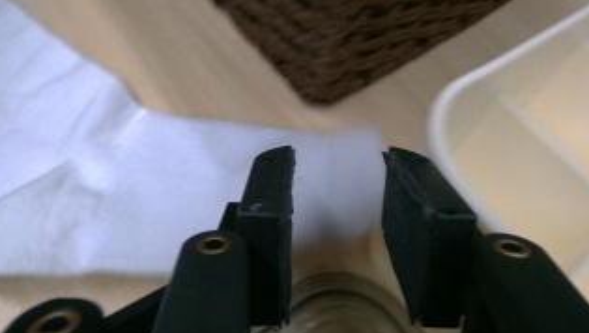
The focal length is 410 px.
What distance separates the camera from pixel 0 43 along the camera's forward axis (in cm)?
18.7

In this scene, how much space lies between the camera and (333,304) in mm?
147

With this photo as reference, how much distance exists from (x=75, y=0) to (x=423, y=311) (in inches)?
8.66

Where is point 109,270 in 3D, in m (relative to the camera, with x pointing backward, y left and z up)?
(-0.144, 0.065, -0.036)

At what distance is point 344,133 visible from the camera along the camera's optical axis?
0.19 meters

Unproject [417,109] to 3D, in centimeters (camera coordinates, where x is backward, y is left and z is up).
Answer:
(-19.9, -6.1, 2.8)

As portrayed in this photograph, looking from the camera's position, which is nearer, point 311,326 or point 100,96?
point 311,326

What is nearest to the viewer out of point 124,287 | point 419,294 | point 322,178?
point 419,294

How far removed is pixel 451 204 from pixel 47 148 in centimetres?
15.8

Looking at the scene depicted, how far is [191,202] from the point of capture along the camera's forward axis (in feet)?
0.53

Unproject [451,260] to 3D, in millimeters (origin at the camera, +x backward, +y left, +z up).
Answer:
(-72, -28, -17)

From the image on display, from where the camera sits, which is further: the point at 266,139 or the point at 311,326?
the point at 266,139

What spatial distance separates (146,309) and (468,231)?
5.5 cm

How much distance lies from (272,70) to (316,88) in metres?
0.03

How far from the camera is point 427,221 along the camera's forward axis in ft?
0.23

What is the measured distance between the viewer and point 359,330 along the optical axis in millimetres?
144

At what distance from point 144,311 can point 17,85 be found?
0.16m

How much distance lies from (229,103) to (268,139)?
2.6 centimetres

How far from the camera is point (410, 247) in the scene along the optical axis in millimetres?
81

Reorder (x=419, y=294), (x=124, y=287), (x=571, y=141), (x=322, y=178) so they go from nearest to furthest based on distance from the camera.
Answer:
(x=419, y=294) < (x=124, y=287) < (x=322, y=178) < (x=571, y=141)

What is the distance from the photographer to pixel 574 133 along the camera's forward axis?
0.19 m

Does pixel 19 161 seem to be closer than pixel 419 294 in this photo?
No

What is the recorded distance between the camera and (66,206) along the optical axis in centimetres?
15.4
